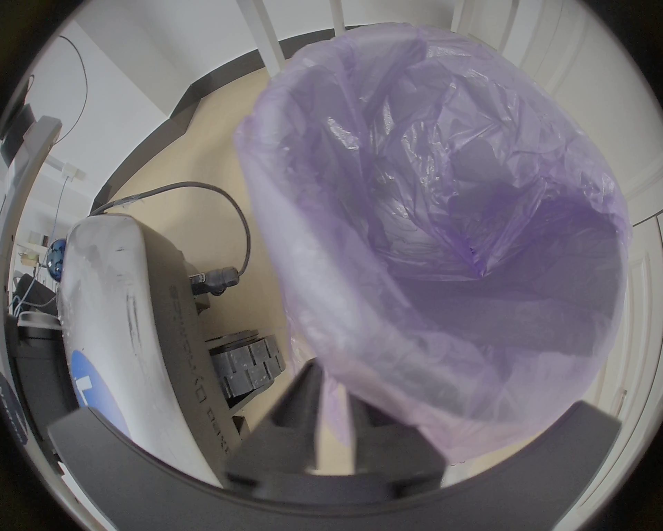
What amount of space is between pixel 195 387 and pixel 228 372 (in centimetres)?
6.6

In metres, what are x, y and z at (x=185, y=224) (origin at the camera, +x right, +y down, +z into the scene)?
(-0.361, -0.103, 0.363)

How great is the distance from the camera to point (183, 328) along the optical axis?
4.32 inches

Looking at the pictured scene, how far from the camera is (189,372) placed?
9.5 cm

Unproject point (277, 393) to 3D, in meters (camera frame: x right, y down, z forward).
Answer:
(-0.096, 0.229, 0.272)

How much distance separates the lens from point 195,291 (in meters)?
0.186

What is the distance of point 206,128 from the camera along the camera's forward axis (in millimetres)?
433

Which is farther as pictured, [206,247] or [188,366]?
[206,247]

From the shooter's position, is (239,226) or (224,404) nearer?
(224,404)

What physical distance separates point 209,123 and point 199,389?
74.3 centimetres

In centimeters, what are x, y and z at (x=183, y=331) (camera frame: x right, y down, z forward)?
(-11.4, 5.0, 10.9)

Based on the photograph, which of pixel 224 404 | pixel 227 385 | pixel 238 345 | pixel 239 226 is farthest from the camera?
pixel 239 226

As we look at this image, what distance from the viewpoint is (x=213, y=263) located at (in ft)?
1.073

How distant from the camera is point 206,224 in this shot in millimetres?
350

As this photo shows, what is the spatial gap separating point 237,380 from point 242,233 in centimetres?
26.2

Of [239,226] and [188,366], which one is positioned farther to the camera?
[239,226]

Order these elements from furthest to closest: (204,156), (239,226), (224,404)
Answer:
(204,156) → (239,226) → (224,404)

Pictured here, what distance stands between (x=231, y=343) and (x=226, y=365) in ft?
0.095

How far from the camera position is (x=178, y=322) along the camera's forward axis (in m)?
0.107

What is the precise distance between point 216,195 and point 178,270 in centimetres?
31.4

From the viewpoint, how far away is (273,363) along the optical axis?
198mm

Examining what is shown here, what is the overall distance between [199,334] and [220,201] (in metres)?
0.336

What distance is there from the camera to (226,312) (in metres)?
0.303
